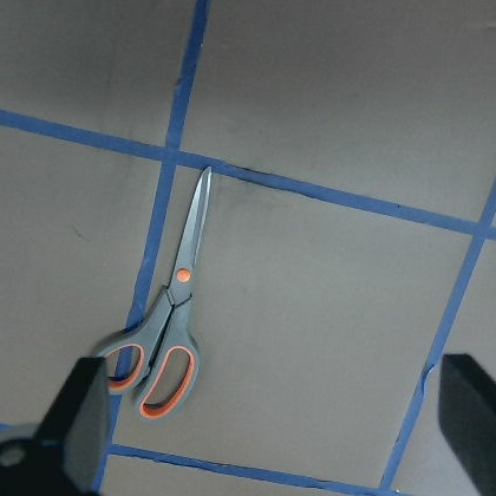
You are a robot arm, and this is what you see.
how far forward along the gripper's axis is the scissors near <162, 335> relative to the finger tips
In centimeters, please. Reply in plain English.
The scissors near <162, 335> lies ahead of the gripper tips, along the gripper axis, by 24.1 centimeters.
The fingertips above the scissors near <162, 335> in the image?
No.
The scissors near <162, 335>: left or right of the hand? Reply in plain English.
Relative to the end effector, the scissors near <162, 335> falls on the left.
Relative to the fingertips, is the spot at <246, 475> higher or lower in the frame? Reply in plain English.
The spot at <246, 475> is lower in the frame.
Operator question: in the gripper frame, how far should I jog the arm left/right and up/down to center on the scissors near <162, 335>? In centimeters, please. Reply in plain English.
Aligning the claw with the scissors near <162, 335> in the end effector's frame takes 6.1 centimeters to the left and 5.9 centimeters down.
